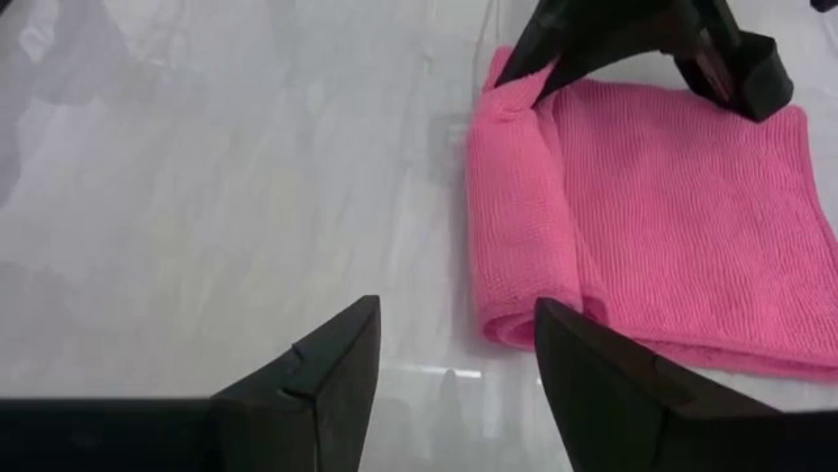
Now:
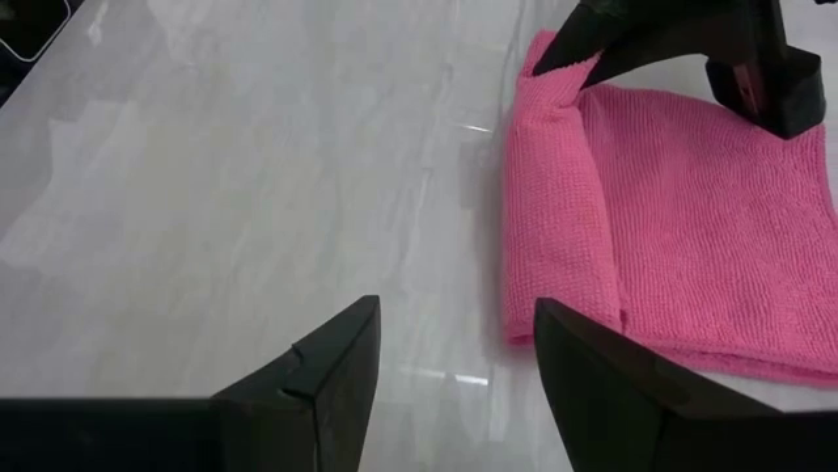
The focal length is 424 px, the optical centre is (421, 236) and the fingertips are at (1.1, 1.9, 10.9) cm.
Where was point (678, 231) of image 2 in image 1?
[661, 226]
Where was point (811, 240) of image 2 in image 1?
[792, 231]
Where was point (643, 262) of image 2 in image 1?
[624, 258]
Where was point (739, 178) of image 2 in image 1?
[720, 170]
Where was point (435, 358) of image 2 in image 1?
[419, 353]
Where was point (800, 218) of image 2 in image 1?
[783, 209]
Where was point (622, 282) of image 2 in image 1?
[603, 277]
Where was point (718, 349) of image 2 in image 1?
[701, 342]
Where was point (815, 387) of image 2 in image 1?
[797, 380]
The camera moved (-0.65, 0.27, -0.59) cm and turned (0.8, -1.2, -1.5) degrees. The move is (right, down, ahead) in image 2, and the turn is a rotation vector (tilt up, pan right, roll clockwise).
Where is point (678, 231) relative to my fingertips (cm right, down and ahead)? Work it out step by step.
Same point in image 1: (661, 226)
Lens distortion: small
Without the rotation = (661, 226) rotated by (-0.8, 1.2, 1.5) degrees = (673, 238)
Parallax in y = 238 - 231 = 7 px, too small to triangulate
Depth: about 19.3 cm
Right of the camera = (x - centre x) * depth / focal length = (678 - 421) * 19.3 / 424 = 11.7 cm
Down from the camera = (y - centre y) * depth / focal length = (231 - 236) * 19.3 / 424 = -0.2 cm
From the fingertips = (right, down, depth) - fingertips = (11.7, -0.2, 19.3) - (1.1, 1.9, 10.9) = (10.6, -2.1, 8.4) cm
If I closed now, would that point be between the fingertips? no
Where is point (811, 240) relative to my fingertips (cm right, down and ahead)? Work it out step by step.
Same point in image 1: (792, 231)
Lens distortion: small
Without the rotation = (792, 231) rotated by (-0.8, 1.2, 1.5) degrees = (808, 247)
Parallax in y = 247 - 240 = 7 px, too small to triangulate
Depth: about 19.6 cm
Right of the camera: about 18.2 cm
Down from the camera: about 0.2 cm
From the fingertips = (right, down, depth) - fingertips = (18.2, 0.2, 19.6) - (1.1, 1.9, 10.9) = (17.1, -1.7, 8.7) cm
If I closed now, would that point be between the fingertips? no
